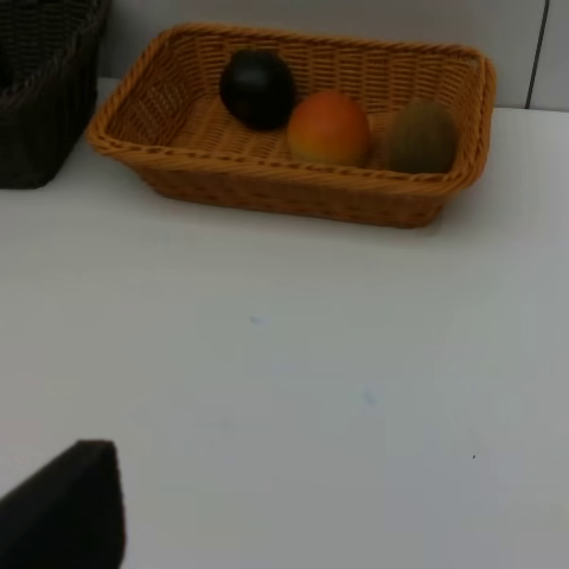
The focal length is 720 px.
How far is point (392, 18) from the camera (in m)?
0.637
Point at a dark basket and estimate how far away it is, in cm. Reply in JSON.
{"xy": [26, 107], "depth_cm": 52.7}
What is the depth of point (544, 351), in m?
0.471
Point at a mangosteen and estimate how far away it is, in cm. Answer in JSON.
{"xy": [257, 89], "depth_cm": 59.5}
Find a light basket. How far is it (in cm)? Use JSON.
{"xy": [288, 196], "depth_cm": 53.6}
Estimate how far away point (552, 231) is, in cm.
54.9
